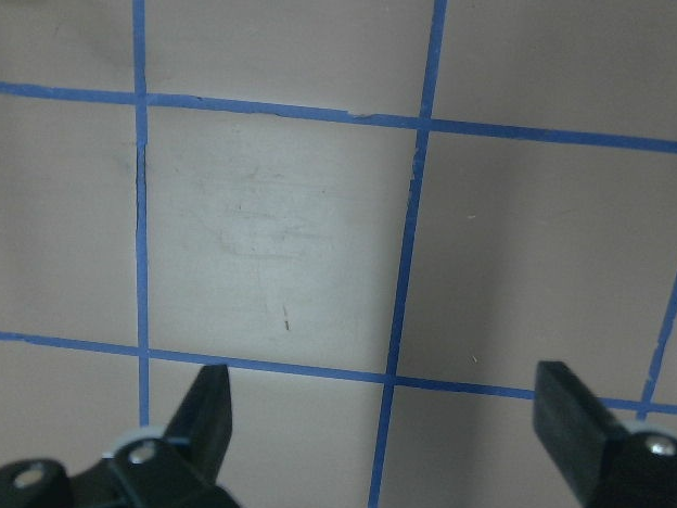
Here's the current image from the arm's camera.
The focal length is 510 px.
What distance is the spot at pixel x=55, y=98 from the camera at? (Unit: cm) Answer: around 43.2 cm
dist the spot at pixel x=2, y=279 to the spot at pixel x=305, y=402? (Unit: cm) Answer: around 30.9 cm
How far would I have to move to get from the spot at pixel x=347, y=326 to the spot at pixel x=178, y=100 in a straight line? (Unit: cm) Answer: around 24.6 cm
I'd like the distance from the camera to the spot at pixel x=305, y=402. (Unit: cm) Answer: around 49.5 cm
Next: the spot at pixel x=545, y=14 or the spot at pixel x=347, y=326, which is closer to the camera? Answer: the spot at pixel x=545, y=14
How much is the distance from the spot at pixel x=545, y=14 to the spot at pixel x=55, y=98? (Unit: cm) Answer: around 40.6 cm
